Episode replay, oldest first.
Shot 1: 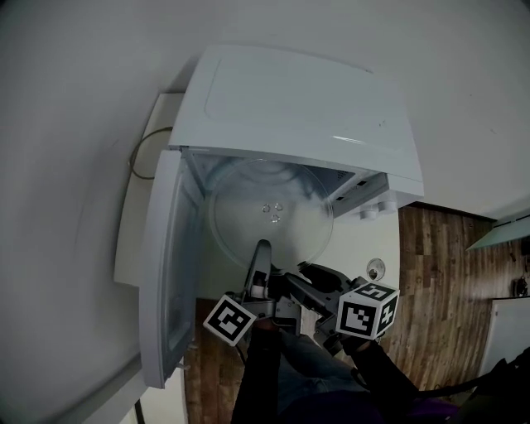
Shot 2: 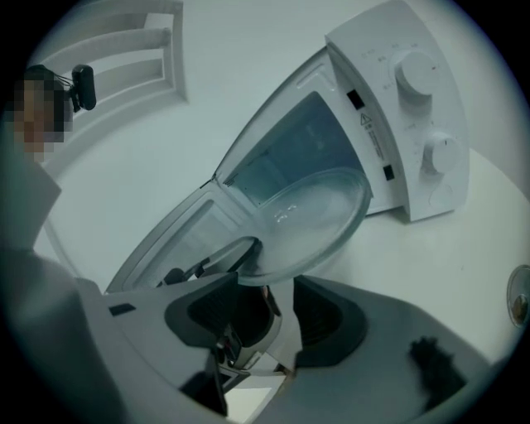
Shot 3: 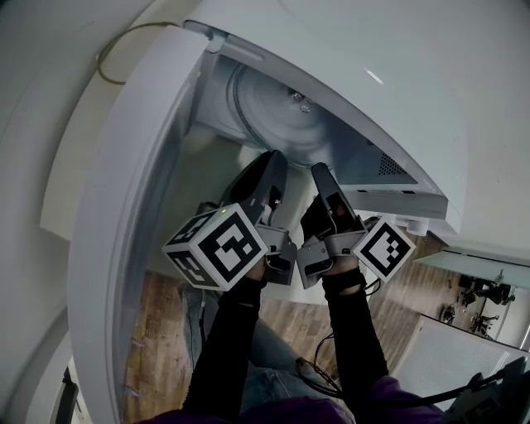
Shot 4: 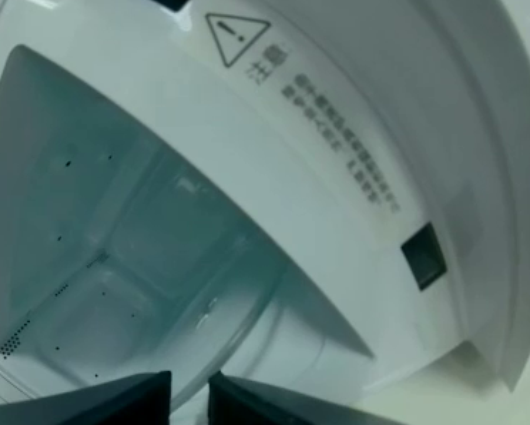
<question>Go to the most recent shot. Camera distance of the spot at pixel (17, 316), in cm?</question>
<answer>11.2 cm.</answer>
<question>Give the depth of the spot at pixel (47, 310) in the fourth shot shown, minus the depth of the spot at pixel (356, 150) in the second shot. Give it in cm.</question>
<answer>3.0 cm.</answer>
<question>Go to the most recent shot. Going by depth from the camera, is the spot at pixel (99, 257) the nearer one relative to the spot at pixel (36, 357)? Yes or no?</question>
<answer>No.</answer>
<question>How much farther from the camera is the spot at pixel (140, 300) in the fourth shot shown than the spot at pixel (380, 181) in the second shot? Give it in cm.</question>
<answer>17.3 cm.</answer>
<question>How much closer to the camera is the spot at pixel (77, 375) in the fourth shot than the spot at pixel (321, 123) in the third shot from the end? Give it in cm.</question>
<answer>16.1 cm.</answer>
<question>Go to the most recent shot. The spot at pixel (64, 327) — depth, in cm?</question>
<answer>17.2 cm.</answer>
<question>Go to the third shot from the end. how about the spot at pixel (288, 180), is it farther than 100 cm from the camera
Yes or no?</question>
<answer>No.</answer>
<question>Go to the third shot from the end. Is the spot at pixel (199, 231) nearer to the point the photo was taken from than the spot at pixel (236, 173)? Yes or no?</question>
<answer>Yes.</answer>
